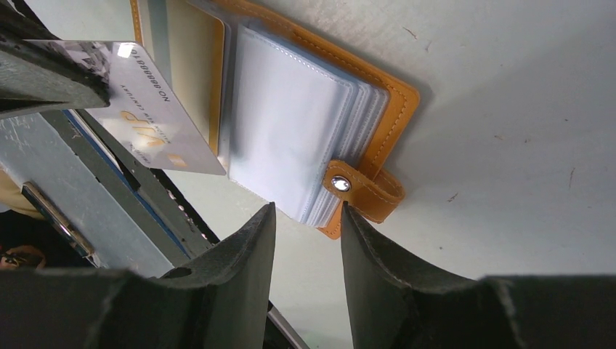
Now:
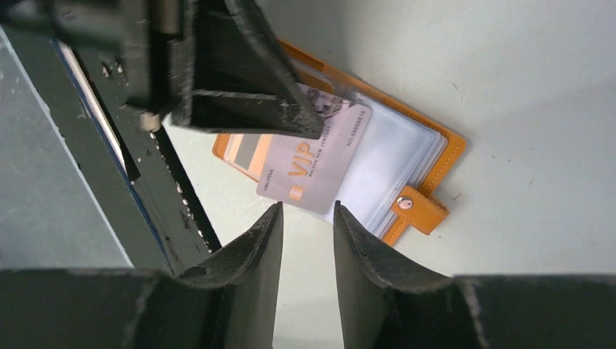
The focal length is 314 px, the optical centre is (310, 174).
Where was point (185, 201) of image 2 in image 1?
[181, 207]
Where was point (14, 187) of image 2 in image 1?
[74, 198]
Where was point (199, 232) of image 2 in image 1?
[202, 235]
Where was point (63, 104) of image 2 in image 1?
[62, 126]
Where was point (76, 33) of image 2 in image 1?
out of view
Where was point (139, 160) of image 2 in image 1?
[133, 171]
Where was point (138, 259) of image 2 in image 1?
[170, 256]
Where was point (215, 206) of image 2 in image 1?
[205, 211]
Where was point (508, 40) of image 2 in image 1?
out of view
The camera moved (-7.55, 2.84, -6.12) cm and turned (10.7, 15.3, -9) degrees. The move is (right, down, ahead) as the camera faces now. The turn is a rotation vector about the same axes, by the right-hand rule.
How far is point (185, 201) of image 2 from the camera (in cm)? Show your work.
Match in image 1: (181, 207)
Lens distortion: small
Without the rotation = (181, 207) rotated by (-10.7, -15.3, 9) degrees = (51, 247)
Shift in x = 51 - 185 = -134 px
Pixels from centre = 51 - 310 = -259 px
Depth = (focal length * move right - pixels from centre * move ahead) / shift = (314 * (-7.55) - (-259) * (-6.12)) / (-134) = (-2370.7 - 1585.08) / (-134) = -3955.78 / (-134) = 29.5 cm
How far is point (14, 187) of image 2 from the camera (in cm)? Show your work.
Match in image 1: (74, 198)
Lens distortion: small
Without the rotation = (74, 198) rotated by (-10.7, -15.3, 9) degrees = (-111, 217)
Shift in x = -111 - 14 = -125 px
Pixels from centre = -111 - 310 = -421 px
Depth = (focal length * move right - pixels from centre * move ahead) / shift = (314 * (-7.55) - (-421) * (-6.12)) / (-125) = (-2370.7 - 2576.52) / (-125) = -4947.22 / (-125) = 39.6 cm
